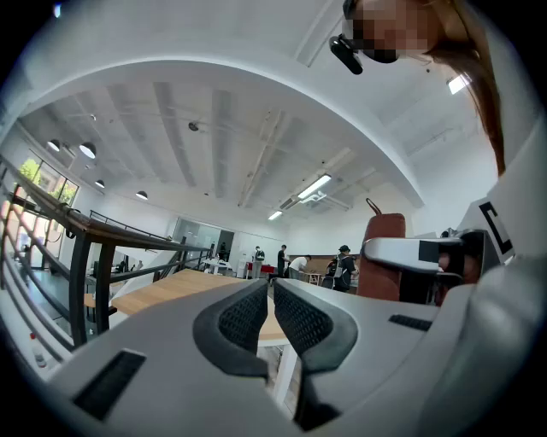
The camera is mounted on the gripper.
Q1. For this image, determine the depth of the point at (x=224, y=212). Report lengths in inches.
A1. ~249 in

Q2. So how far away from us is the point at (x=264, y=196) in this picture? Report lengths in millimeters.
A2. ~5271 mm

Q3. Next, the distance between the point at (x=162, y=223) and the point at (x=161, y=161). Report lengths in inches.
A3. ~125 in

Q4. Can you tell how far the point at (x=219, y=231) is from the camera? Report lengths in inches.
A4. ~253 in

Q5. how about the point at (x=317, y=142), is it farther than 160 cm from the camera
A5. yes

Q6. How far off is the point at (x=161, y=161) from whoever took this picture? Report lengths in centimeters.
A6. ~399 cm

